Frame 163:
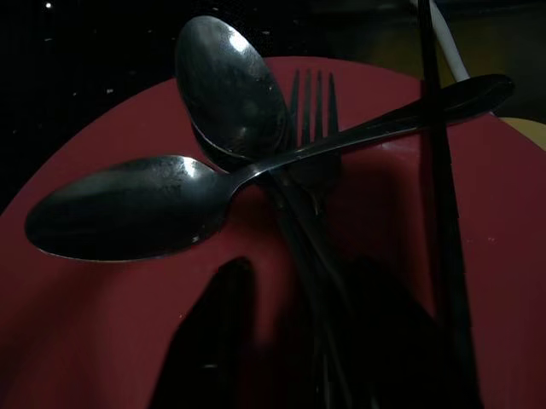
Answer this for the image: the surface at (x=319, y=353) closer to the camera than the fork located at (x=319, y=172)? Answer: yep
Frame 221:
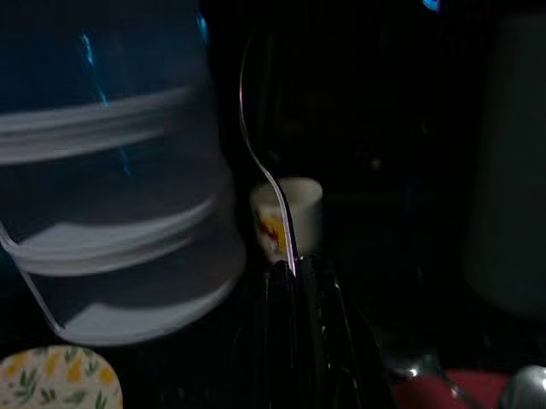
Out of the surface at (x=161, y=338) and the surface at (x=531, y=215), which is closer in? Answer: The surface at (x=531, y=215) is nearer the lens.
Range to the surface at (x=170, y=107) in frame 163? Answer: Somewhere near 5.0 inches.
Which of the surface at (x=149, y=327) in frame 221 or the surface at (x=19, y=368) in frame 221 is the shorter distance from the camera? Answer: The surface at (x=19, y=368) in frame 221.
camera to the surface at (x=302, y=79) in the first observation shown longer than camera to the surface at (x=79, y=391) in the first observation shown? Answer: yep
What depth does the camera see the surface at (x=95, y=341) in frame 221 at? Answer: Looks like 12.1 inches.
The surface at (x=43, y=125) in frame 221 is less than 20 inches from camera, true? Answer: yep
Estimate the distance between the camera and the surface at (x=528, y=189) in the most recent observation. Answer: Estimated at 10.4 inches.
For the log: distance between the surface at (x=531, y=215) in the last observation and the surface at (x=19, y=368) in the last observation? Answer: Just about 16.0 inches.
